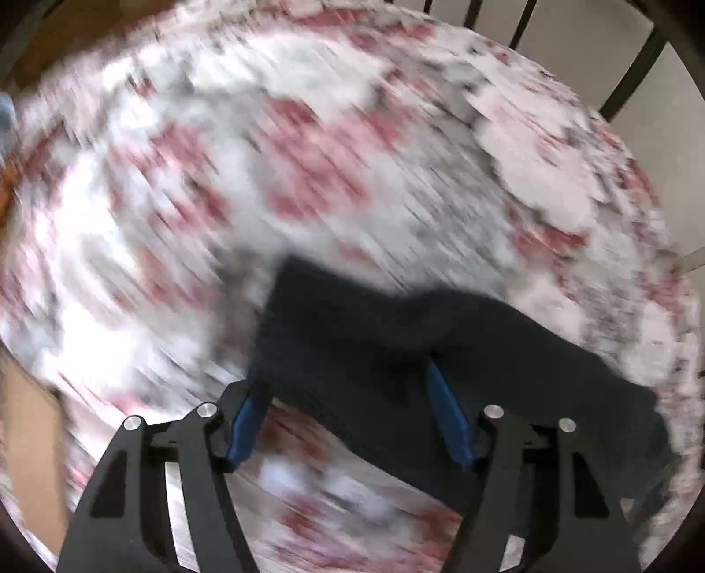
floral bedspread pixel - (308, 146)
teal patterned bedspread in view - no
